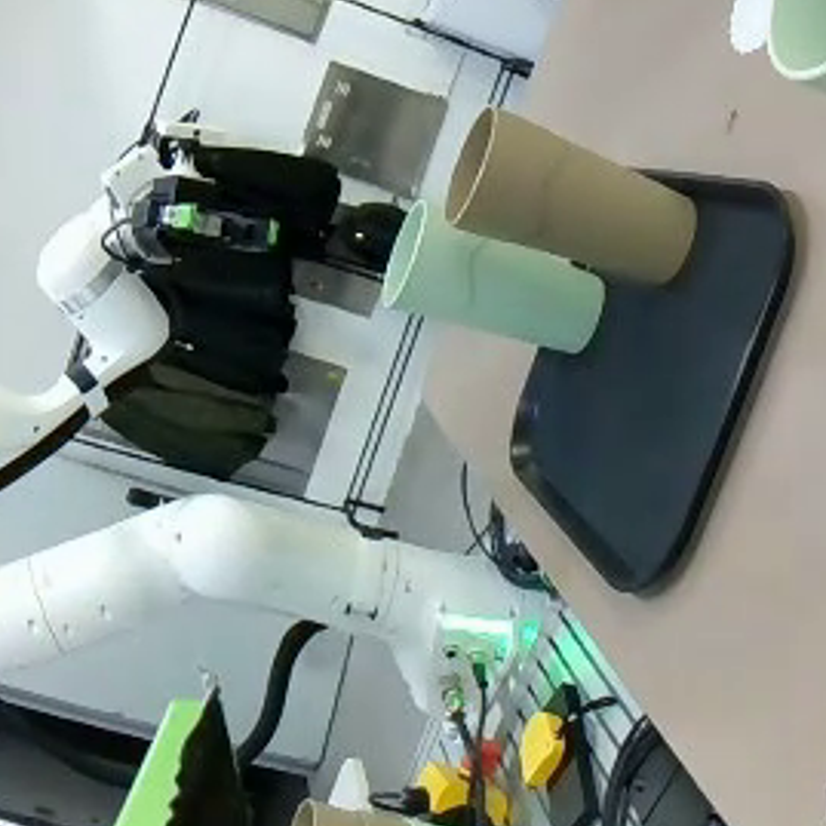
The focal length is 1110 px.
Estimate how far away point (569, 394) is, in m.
0.879
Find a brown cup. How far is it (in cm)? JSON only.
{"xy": [532, 188], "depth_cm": 69.2}
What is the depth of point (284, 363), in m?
4.300
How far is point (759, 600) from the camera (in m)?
0.552
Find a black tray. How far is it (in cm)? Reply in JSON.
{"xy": [627, 422], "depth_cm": 75.7}
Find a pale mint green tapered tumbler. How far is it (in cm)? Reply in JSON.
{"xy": [449, 274], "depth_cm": 80.9}
